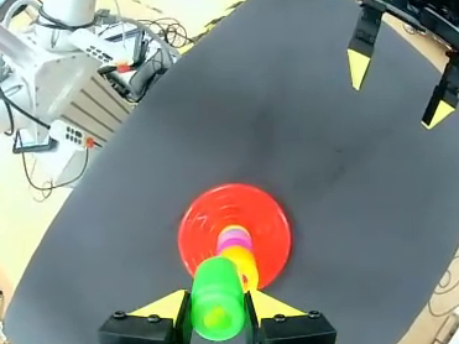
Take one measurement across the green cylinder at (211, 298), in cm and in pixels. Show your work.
True span: about 2.5 cm
Edges: (192, 300), (243, 297)
Span in pixels = sqrt((243 - 192)^2 + (300 - 297)^2) = 51 px
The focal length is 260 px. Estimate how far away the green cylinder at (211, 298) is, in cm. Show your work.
Depth = focal length * true span / span in pixels = 260 * 2.5 / 51 = 12.7 cm
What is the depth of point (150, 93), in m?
0.43
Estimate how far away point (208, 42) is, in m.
0.42
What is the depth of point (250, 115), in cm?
41.4
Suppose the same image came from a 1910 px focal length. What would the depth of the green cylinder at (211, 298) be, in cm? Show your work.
Depth = focal length * true span / span in pixels = 1910 * 2.5 / 51 = 93.6 cm
